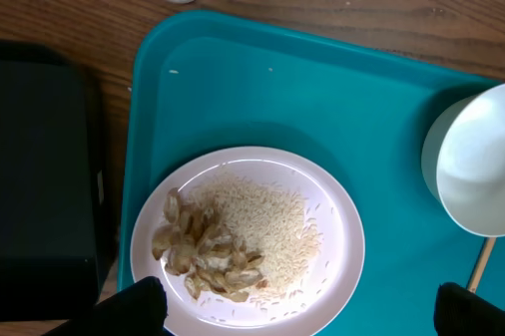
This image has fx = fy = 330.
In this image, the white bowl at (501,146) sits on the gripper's right.
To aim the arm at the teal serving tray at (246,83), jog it 4.1 cm to the left and 3.1 cm up.
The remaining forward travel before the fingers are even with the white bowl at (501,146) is 19.8 cm.
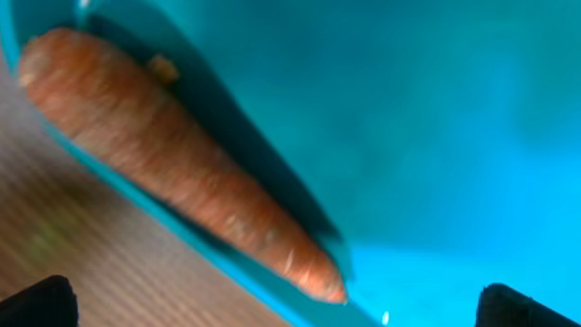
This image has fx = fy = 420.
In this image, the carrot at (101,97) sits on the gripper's left.
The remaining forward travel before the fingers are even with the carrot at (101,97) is 3.1 cm.
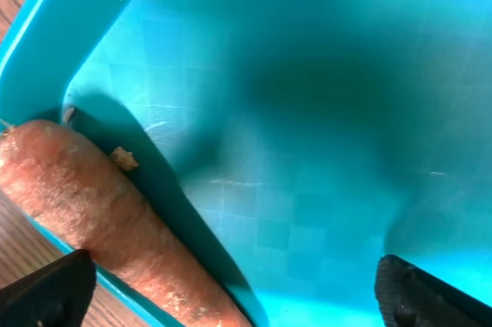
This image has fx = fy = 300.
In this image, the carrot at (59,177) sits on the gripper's left.
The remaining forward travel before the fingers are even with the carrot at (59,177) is 0.9 cm.
